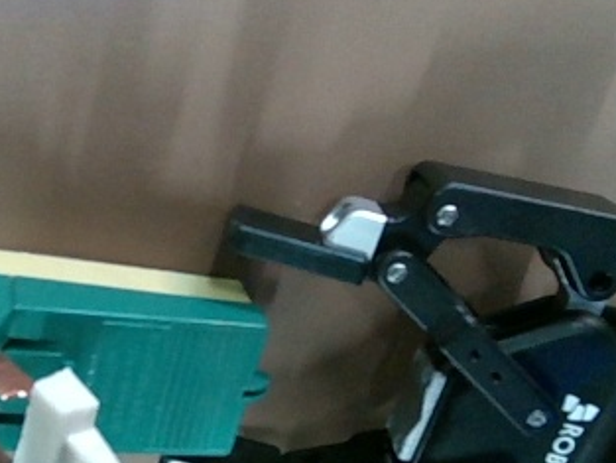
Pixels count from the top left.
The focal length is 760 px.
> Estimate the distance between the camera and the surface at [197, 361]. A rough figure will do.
approx. 20 cm
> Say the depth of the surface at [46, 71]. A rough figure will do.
approx. 18 cm
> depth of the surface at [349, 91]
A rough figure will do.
approx. 22 cm
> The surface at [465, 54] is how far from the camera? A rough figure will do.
approx. 23 cm
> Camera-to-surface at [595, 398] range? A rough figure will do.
approx. 22 cm
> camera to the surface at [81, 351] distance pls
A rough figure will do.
approx. 18 cm
